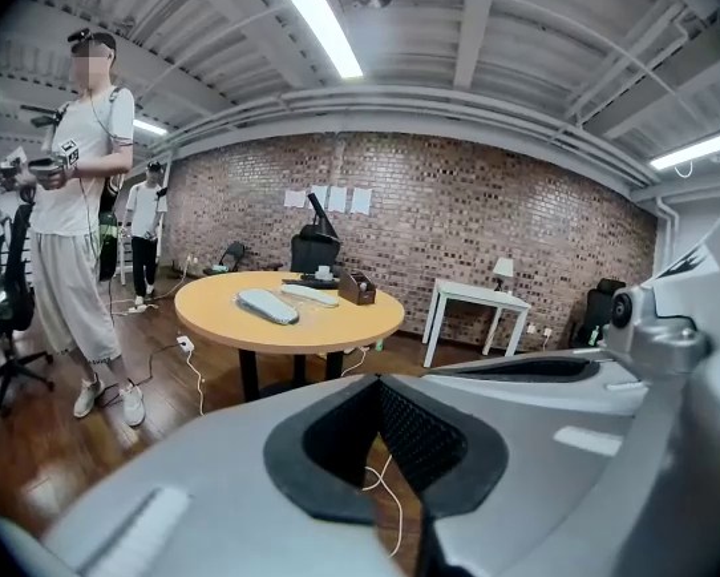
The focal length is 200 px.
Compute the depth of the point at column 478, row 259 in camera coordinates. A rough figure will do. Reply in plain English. About 2.0 metres from the camera.
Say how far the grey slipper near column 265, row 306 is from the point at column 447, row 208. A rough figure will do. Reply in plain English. Around 2.1 metres, point to point.
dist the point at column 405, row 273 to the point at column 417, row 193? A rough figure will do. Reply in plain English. About 0.9 metres apart.
